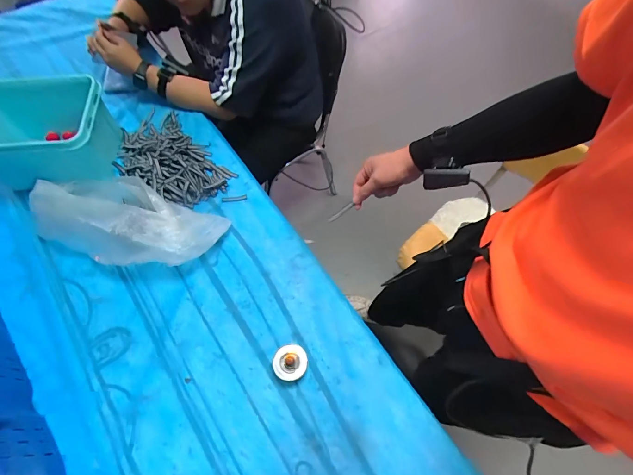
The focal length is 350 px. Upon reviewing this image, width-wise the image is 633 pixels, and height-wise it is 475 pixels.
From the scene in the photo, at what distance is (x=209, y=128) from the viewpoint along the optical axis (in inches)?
33.92

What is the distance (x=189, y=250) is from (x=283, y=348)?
25.4 centimetres

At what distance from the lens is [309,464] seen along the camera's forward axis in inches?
22.26

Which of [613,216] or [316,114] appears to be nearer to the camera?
[613,216]

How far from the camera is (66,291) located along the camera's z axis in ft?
2.271

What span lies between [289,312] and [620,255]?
52.0cm

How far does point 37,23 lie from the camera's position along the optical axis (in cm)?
100.8

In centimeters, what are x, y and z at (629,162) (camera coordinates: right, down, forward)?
(25.2, -6.1, 28.2)

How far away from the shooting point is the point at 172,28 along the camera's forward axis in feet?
3.248

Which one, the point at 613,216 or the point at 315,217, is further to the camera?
the point at 315,217

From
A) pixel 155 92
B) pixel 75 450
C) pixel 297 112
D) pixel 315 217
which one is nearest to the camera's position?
pixel 75 450

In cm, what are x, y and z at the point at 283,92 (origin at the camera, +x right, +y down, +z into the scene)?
(-9.0, -39.9, 96.7)

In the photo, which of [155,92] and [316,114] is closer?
[155,92]

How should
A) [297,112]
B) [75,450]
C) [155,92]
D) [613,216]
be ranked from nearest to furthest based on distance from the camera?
[613,216], [75,450], [155,92], [297,112]

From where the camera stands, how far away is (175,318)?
66.8cm

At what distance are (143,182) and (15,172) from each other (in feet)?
0.854

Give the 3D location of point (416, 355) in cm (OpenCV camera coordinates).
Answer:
(34.5, 40.7, 120.5)

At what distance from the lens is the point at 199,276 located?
27.78 inches

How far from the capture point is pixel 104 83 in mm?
929

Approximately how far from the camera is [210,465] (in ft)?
1.869

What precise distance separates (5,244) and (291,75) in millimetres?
763

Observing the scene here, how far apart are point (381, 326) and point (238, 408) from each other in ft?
2.438

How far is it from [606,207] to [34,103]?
1069 millimetres
